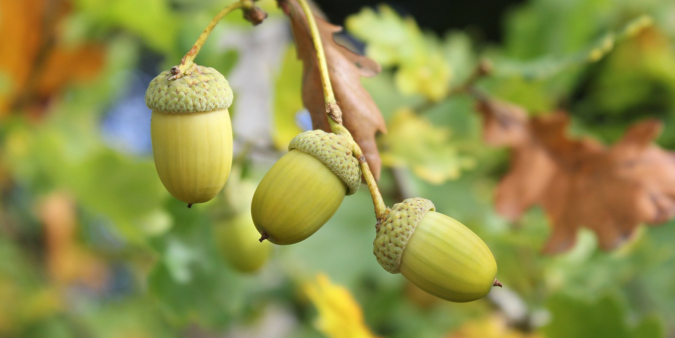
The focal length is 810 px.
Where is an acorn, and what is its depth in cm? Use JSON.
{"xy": [191, 131], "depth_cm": 17.0}
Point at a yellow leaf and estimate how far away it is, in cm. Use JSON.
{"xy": [422, 149], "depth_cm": 27.1}
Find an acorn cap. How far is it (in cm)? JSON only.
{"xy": [188, 90], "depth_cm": 16.9}
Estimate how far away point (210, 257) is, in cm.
25.7
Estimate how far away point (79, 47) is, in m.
0.34
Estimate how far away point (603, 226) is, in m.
0.24
